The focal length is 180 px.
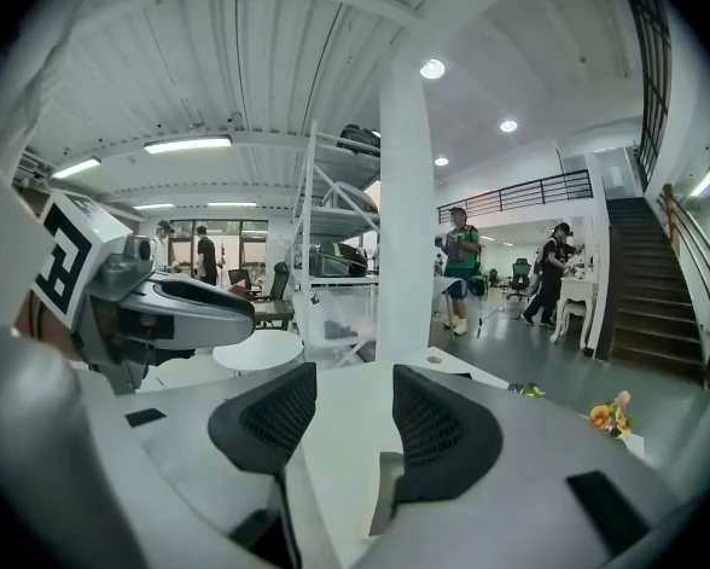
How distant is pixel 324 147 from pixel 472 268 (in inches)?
76.56

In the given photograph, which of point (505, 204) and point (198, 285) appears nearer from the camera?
point (198, 285)

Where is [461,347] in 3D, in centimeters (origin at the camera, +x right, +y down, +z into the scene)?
(117.3, 69.8, 180.4)

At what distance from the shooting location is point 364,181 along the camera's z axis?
1499 millimetres

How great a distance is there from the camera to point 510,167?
3697mm

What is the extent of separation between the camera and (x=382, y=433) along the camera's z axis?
335mm

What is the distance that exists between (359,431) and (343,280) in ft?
2.73

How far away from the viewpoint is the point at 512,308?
304.8 cm

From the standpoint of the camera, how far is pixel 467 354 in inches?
64.51

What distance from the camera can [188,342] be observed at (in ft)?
0.35

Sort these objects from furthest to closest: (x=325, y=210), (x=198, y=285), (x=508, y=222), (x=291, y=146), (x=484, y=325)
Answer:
(x=508, y=222) → (x=484, y=325) → (x=291, y=146) → (x=325, y=210) → (x=198, y=285)

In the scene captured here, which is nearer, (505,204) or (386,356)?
(386,356)

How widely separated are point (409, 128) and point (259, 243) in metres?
5.01

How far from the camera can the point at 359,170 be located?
1.28 meters

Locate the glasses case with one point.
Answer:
(382,487)

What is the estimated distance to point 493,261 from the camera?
494.4 cm

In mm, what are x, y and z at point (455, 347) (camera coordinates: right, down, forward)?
(1104, 695, 1817)

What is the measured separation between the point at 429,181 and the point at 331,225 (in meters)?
0.79
